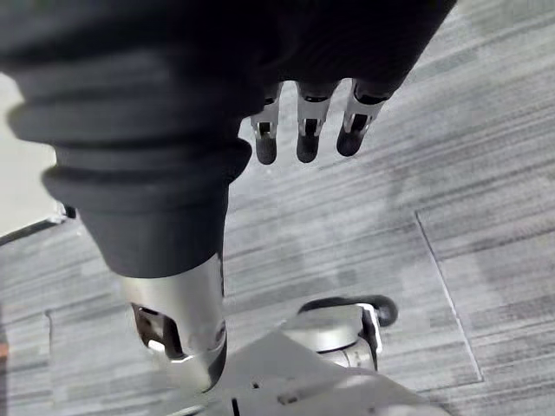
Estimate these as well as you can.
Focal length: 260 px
Which object, the spot at pixel (407, 313) or the spot at pixel (201, 394), has more distance to the camera? Tell me briefly.
Answer: That's the spot at pixel (407, 313).
the depth at the grey floor at pixel (364, 226)? I need it in millimeters. Roughly is fine. Tell me briefly.
Answer: Maybe 554 mm.
Does the gap between the lens and the spot at pixel (300, 58) exceed 60 mm? Yes or no?
Answer: Yes.
Where along the depth axis is the spot at pixel (516, 386), counting from the camera? I need it in millimeters. Roughly is fine. Tell me briefly.
Answer: About 435 mm.
Estimate the distance from the camera to the spot at pixel (199, 295). I need it in millimeters. Roughly is fine. Tell me briefly.
Answer: About 79 mm from the camera.
What is the depth value of the spot at pixel (460, 217)? I need it in millimeters. Roughly is fine. Tell me briefly.
Answer: About 508 mm from the camera.
Let me know the depth of the spot at pixel (542, 222). I need it in millimeters. Roughly is fine. Tell me briefly.
Answer: Around 471 mm.
